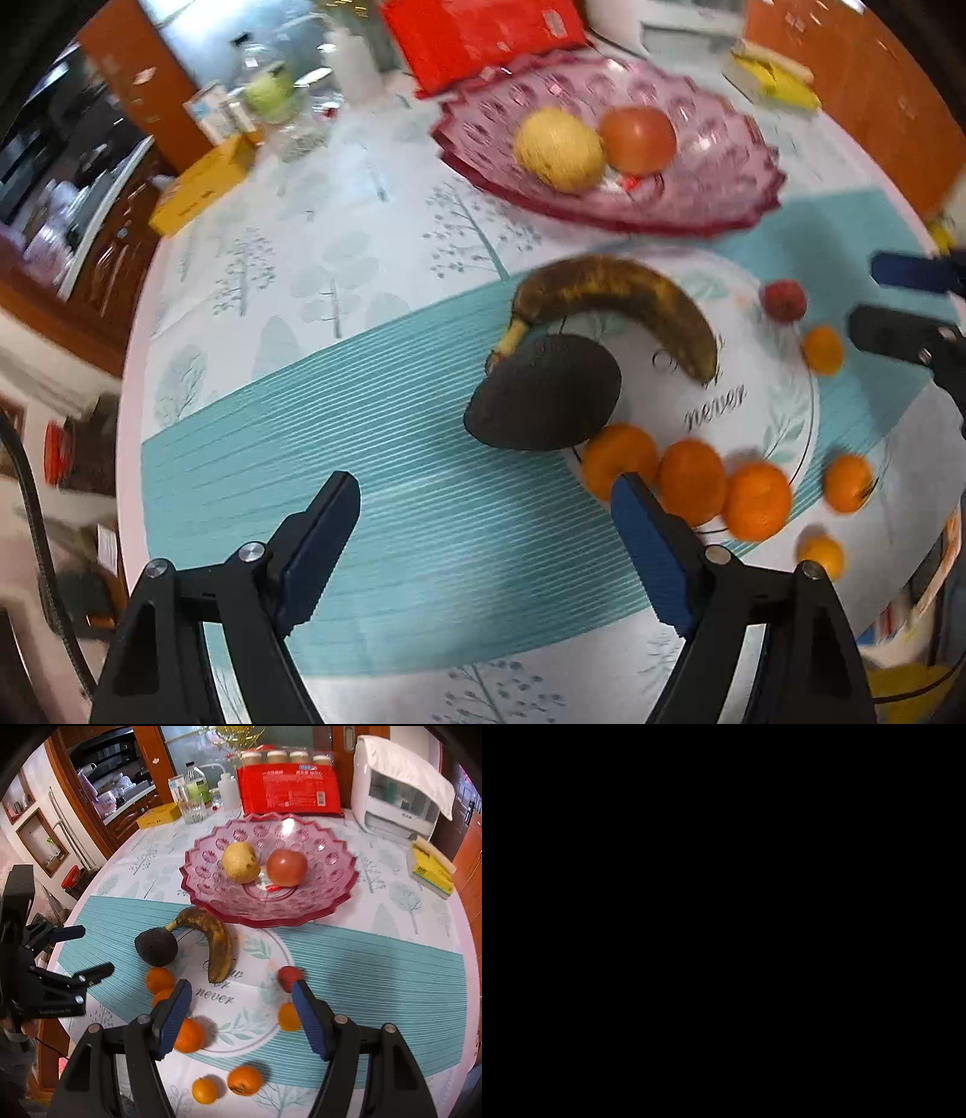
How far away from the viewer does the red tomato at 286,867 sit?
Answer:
Approximately 25.5 cm
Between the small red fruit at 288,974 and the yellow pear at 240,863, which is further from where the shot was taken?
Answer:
The yellow pear
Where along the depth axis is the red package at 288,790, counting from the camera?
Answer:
Approximately 36.0 cm
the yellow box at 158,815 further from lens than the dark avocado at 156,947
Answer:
Yes
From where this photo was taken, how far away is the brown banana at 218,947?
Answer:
Approximately 23.4 cm
